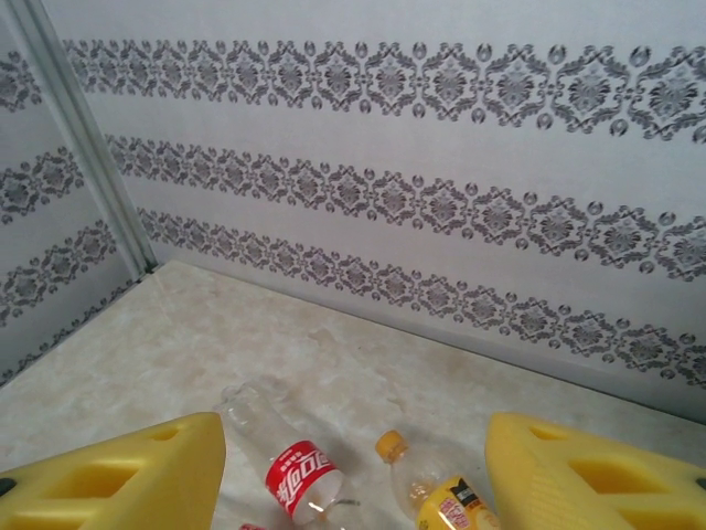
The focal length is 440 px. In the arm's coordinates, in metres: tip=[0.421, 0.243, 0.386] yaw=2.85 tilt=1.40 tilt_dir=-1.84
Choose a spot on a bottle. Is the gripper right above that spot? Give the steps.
Bottle: pixel (298, 474)
Spot straight below the gripper: below the image
Error right in the image ≈ -0.080 m
Error up in the image ≈ 0.162 m
Image right, in the arm's axes = (cos(yaw), sin(yaw)) = (cos(2.85), sin(2.85)) = (-0.958, 0.287)
Image up, in the arm's axes = (-sin(yaw), cos(yaw)) = (-0.287, -0.958)
Move = error right × image right + error up × image up = -0.080 × (-0.958, 0.287) + 0.162 × (-0.287, -0.958) = (0.030, -0.178) m
Target = tip + move = (0.421, 0.243) + (0.030, -0.178) = (0.451, 0.065) m
Distance to move = √(0.030² + (-0.178)²) = 0.181 m
Lined up (within 0.02 m)? 0.181 ≥ 0.02, so no
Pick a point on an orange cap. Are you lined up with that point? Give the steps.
Orange cap: pixel (391, 446)
Spot straight below the gripper: below the image
Error right in the image ≈ 0.008 m
Error up in the image ≈ 0.198 m
Image right, in the arm's axes = (cos(yaw), sin(yaw)) = (cos(2.85), sin(2.85)) = (-0.958, 0.287)
Image up, in the arm's axes = (-sin(yaw), cos(yaw)) = (-0.287, -0.958)
Move = error right × image right + error up × image up = 0.008 × (-0.958, 0.287) + 0.198 × (-0.287, -0.958) = (-0.064, -0.187) m
Target = tip + move = (0.421, 0.243) + (-0.064, -0.187) = (0.357, 0.056) m
Distance to move = √((-0.064)² + (-0.187)²) = 0.198 m
Lined up (within 0.02 m)? 0.198 ≥ 0.02, so no
